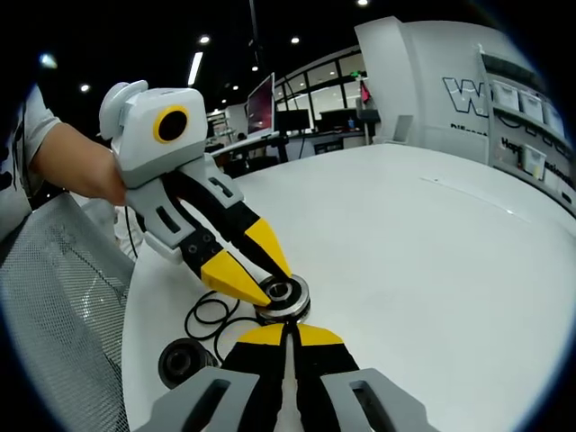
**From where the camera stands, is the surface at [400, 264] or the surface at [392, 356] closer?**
surface at [392, 356]

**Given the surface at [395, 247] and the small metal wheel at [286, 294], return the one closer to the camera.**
small metal wheel at [286, 294]

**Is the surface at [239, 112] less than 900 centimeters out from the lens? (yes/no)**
yes

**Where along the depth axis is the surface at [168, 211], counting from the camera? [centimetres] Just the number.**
11.4

